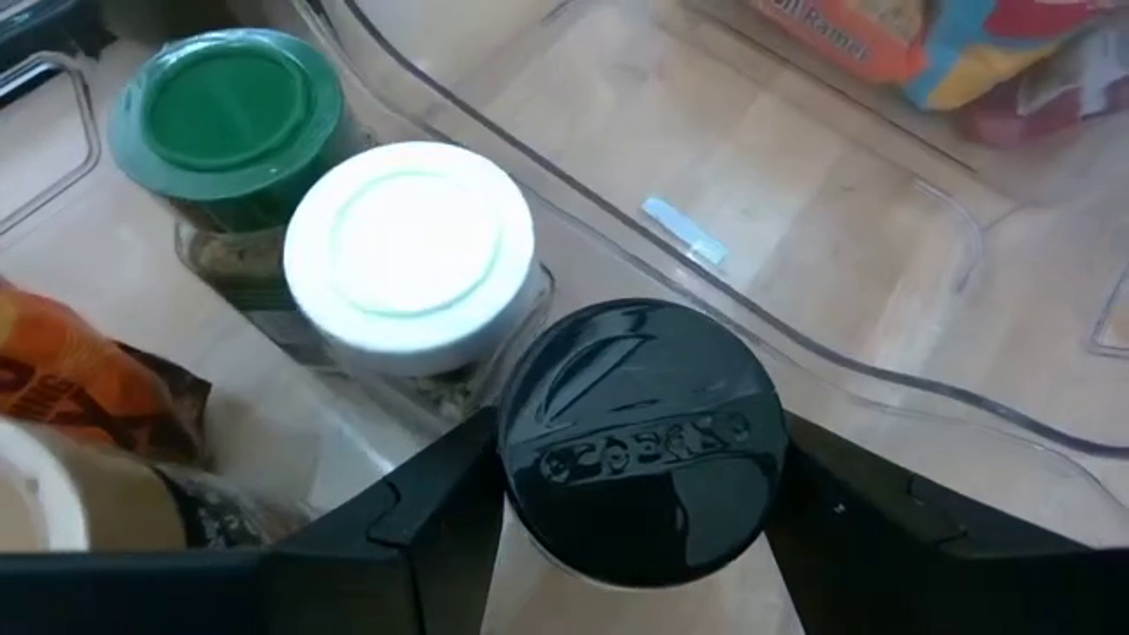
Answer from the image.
which way must the orange packet at [66, 381] travel sideways to end up centred in the photo?
A: left B: right
B
If the orange packet at [66, 381] were picked up and set down at the white-lidded jar at [410, 247], which way would it have moved across the image: left or right?
A: right B: left
A
The black lid at [639, 440] is fixed in place. Closer to the camera or farther from it: which way does the orange packet at [66, 381] have to go to reach it?
A: farther B: closer
B
Compared to the black lid at [639, 440], is the green-lidded jar at [224, 115] more to the left or to the right in this photo?
A: right B: left
B
In the photo, compared with the white-lidded jar at [410, 247], is the green-lidded jar at [224, 115] down or up?
A: up B: down
A
To be placed on the green-lidded jar at [224, 115], does the black lid at [639, 440] have to go down or up in the frame?
A: up B: down
A
Is the black lid at [639, 440] too wide to go between the gripper's fingers at their full opening of 2.7 cm?
A: Yes B: No
A
